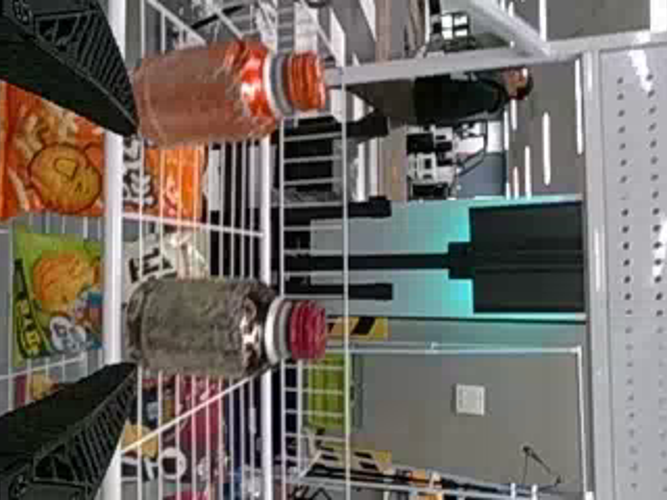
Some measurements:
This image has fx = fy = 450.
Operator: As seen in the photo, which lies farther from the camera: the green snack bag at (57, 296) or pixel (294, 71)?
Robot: green snack bag at (57, 296)
